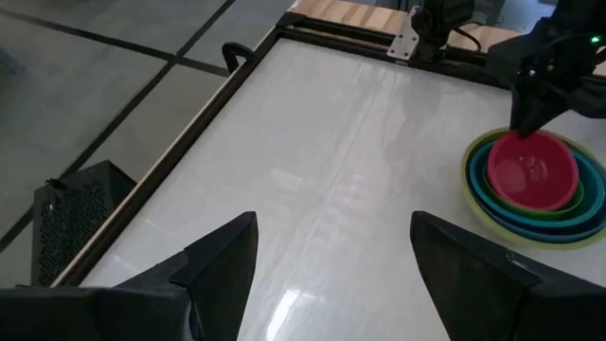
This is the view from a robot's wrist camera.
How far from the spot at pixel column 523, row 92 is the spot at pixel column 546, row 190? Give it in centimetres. 13.5 centimeters.
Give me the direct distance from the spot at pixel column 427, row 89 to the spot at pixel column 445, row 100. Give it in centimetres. 4.8 centimeters.
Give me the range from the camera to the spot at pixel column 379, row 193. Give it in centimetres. 53.7 centimeters.
